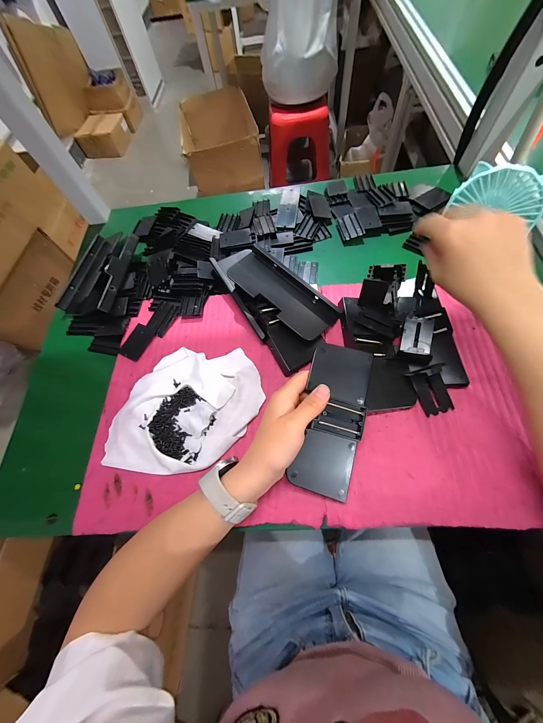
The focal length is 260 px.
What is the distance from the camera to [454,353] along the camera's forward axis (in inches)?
12.86

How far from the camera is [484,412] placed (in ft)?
1.007

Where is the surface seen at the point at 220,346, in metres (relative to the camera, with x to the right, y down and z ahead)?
(-0.077, -0.023, 0.387)

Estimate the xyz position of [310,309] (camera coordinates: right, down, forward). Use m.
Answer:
(0.056, -0.075, 0.370)

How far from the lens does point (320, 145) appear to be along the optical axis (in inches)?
52.63

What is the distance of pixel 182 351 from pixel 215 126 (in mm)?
1774

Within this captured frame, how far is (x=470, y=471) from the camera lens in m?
0.287

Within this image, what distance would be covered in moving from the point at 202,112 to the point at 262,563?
2.014m

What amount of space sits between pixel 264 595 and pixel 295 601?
52 millimetres

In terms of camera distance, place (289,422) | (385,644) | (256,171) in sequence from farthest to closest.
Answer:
(256,171) > (385,644) > (289,422)

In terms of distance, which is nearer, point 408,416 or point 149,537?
point 149,537

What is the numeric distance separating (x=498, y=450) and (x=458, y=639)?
34.2 cm

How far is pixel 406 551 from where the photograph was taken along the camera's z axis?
0.437m

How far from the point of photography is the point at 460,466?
0.289 meters

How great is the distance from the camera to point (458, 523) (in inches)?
10.56

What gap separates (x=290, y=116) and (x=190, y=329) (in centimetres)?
140.9

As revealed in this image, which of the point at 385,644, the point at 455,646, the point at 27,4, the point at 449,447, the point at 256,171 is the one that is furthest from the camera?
the point at 27,4

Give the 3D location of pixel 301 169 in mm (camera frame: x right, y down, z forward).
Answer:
(205, -1318, 1767)

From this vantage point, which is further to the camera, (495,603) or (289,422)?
(495,603)

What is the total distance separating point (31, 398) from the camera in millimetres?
385

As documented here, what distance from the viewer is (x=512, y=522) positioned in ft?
0.873

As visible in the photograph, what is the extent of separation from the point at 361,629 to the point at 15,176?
1.676m

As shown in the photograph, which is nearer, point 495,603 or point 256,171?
point 495,603
